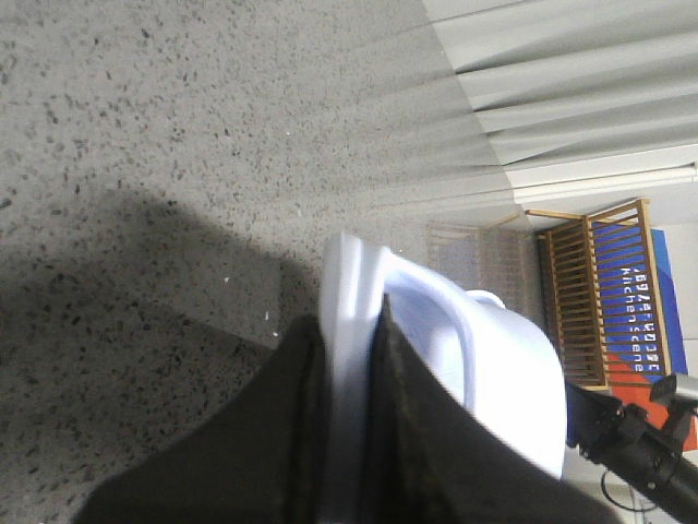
Depth of pixel <271, 278> from the viewer? Answer: 241 mm.
Tell me the distance between the camera and pixel <284, 131>. Answer: 265 mm.
So how far away from us is pixel <218, 161> in this picture? Answer: 215 mm.
Depth comparison between pixel <485, 94> and pixel <118, 392>: which is farther? Answer: Pixel <485, 94>.
Is pixel <303, 156> in front of pixel <293, 463>, as seen from the camera? Answer: No.
I need the actual distance from pixel <284, 131> to pixel <271, 278>, not the on-screen one. Answer: 75 mm.
Distance from pixel <118, 392> to pixel <303, 156>? Answer: 158 mm.
